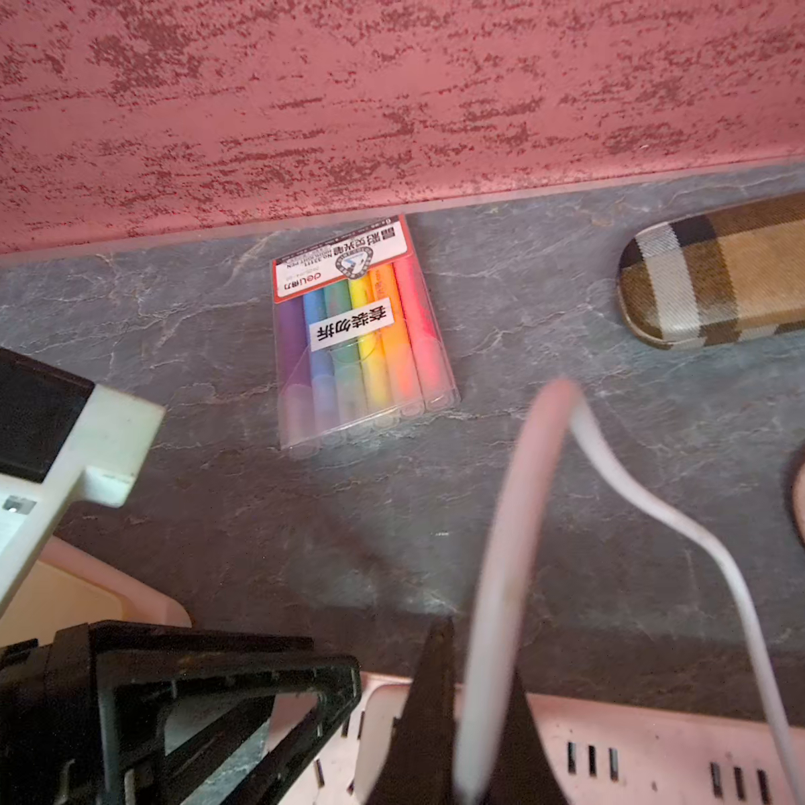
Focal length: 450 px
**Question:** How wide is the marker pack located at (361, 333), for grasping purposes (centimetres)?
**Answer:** About 9.5 centimetres.

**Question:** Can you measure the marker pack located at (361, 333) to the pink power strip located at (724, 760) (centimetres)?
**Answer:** About 22.8 centimetres.

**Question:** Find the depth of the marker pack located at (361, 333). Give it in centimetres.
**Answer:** About 26.0 centimetres.

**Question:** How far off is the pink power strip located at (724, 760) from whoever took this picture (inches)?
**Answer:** About 5.4 inches.

